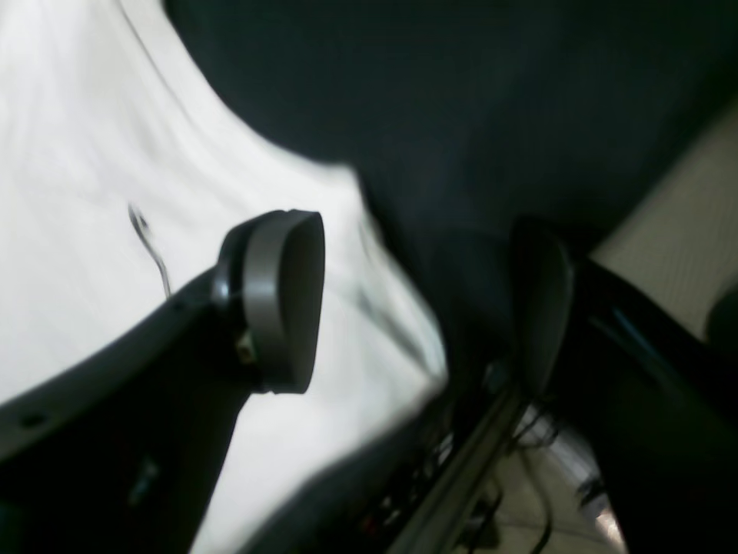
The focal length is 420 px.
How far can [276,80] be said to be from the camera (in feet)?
0.606

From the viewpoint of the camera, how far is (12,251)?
350 mm

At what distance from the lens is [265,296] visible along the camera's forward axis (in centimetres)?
8.3

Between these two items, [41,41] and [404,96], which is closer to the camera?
[404,96]

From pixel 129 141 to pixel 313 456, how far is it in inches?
7.76

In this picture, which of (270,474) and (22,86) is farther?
(22,86)

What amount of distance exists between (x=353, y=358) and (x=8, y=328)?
13.78 inches

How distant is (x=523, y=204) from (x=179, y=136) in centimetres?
17.8

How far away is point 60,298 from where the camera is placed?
32.0cm

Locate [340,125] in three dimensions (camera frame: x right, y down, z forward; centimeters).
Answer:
(-1.1, -6.1, 17.0)

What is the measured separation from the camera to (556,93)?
12.4 cm

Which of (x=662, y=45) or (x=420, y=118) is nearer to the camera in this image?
(x=662, y=45)

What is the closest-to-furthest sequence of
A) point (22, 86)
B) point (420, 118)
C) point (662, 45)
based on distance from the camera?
point (662, 45)
point (420, 118)
point (22, 86)

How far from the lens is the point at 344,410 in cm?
19.0

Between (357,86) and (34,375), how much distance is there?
1.177 feet

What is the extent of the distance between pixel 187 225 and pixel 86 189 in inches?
3.78

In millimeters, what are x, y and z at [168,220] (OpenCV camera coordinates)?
(-107, -30, 239)

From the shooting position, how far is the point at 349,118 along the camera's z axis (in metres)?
0.167

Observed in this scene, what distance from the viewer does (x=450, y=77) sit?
0.142 metres

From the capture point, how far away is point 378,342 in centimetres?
17.1

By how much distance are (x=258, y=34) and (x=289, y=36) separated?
0.017 meters

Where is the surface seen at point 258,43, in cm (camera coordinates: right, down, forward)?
(-4.7, -10.0, 18.7)

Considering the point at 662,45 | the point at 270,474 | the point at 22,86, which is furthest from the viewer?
the point at 22,86
